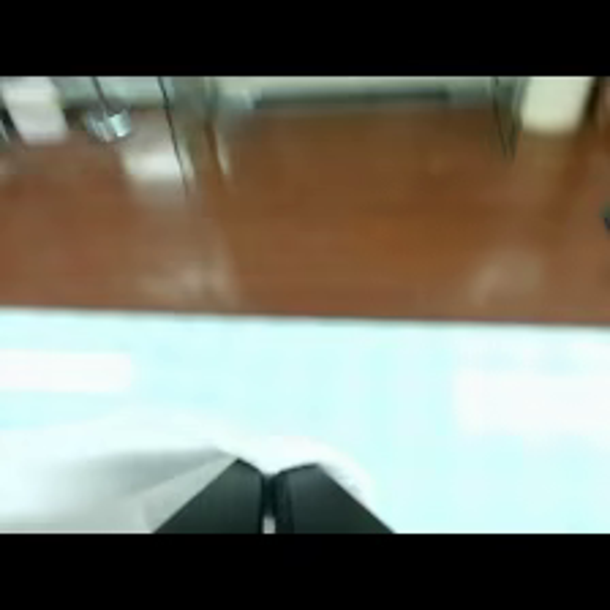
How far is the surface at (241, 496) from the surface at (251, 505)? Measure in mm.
4 millimetres
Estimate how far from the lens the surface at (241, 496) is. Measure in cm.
14.9 centimetres
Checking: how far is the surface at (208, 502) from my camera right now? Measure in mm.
146 millimetres
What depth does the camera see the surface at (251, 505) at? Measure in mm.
147 millimetres
